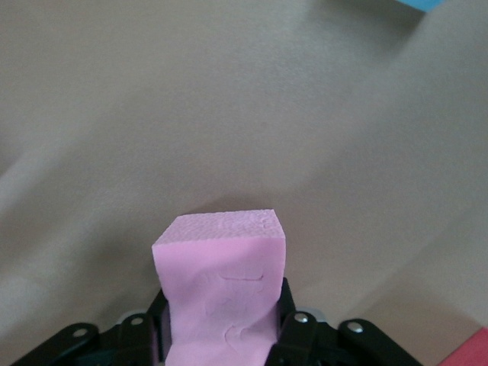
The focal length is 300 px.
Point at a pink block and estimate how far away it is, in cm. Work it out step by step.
Location: (219, 262)
Opposite edges: (162, 287), (280, 287)
Apparent size = 280 - 162 = 118 px
True size: about 5.2 cm
Depth = focal length * true size / apparent size = 300 * 5.2 / 118 = 13.2 cm
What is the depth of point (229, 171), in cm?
18.2
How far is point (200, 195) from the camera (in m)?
0.184
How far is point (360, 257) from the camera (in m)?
0.189
